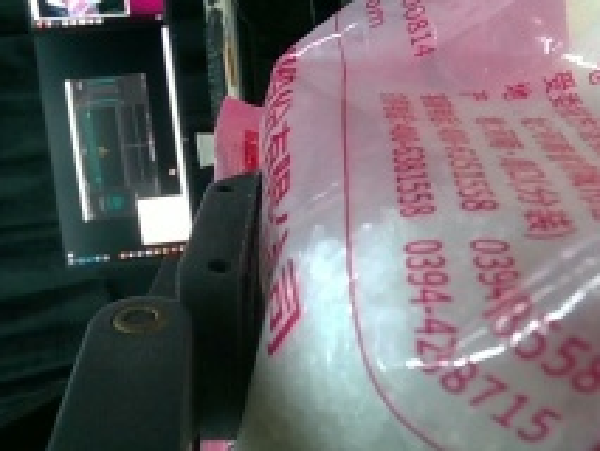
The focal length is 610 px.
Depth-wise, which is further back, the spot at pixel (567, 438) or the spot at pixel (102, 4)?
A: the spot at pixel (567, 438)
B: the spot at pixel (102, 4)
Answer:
B: the spot at pixel (102, 4)
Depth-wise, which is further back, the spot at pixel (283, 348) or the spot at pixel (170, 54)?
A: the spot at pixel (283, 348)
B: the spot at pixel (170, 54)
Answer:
B: the spot at pixel (170, 54)
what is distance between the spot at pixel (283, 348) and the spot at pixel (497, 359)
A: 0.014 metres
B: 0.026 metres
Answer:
B: 0.026 metres
